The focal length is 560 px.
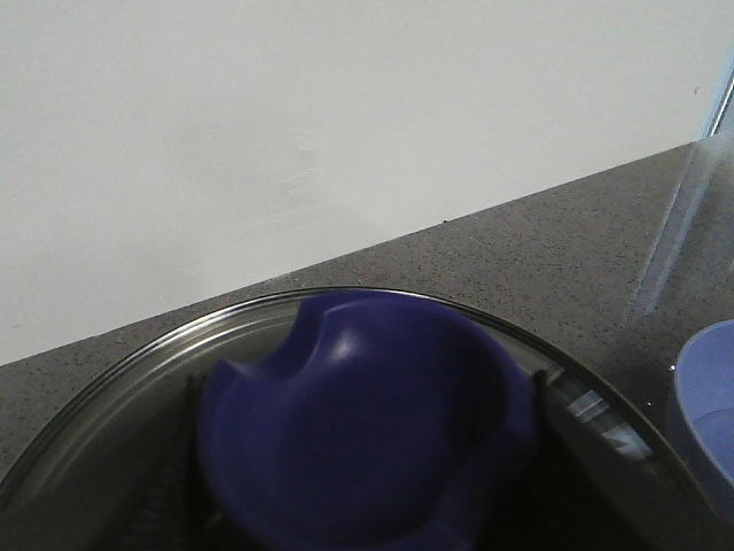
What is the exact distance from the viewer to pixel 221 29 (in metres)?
0.321

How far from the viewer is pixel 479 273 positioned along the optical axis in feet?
1.467

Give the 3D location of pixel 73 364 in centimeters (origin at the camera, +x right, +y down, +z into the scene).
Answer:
(-18.5, 7.0, 35.9)

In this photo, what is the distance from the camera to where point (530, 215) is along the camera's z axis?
0.517m

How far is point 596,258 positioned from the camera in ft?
1.538

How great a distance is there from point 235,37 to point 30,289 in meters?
0.193

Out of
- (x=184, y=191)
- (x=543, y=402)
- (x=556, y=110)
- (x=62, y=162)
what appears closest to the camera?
(x=543, y=402)

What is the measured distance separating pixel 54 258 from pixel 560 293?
347 mm

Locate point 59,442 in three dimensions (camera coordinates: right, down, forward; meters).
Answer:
(-0.080, 0.049, 0.149)

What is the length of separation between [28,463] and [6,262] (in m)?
0.225

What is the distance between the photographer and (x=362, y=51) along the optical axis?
37.4cm

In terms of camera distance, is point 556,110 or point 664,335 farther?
point 556,110

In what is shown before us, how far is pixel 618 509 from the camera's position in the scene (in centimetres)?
7.9

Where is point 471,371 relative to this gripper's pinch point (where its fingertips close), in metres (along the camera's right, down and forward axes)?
(0.022, -0.008, 0.002)

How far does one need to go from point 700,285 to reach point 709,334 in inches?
6.65

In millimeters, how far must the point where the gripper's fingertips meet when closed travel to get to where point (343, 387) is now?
7

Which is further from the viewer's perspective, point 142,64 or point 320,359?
point 142,64

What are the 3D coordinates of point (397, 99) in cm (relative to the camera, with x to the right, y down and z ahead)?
(2.1, -11.1, 40.8)

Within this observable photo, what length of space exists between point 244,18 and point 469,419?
0.929 feet

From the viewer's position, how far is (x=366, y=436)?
0.373 feet

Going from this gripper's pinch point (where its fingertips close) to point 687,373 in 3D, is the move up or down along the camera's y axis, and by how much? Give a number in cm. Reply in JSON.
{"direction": "down", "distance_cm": 3.0}

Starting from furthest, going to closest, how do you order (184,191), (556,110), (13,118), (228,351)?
(556,110), (184,191), (13,118), (228,351)

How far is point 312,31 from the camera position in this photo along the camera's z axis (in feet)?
1.145

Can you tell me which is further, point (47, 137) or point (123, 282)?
point (123, 282)

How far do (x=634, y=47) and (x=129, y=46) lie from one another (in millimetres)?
429

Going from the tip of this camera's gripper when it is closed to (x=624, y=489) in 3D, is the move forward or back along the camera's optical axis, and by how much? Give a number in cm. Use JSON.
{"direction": "back", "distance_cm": 3.8}

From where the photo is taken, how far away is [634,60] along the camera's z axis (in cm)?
52.2
